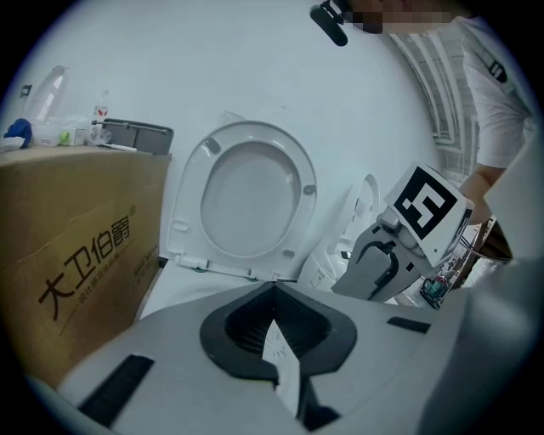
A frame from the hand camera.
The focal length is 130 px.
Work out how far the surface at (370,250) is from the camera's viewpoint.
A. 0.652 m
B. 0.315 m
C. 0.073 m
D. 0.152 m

D.

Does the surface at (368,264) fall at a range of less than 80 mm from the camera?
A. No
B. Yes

A.

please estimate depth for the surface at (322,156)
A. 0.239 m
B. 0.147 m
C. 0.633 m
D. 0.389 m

C.

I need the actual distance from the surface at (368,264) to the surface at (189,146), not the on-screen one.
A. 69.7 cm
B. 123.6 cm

A.

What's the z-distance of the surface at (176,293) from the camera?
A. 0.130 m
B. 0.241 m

B.

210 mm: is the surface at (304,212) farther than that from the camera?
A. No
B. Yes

B.

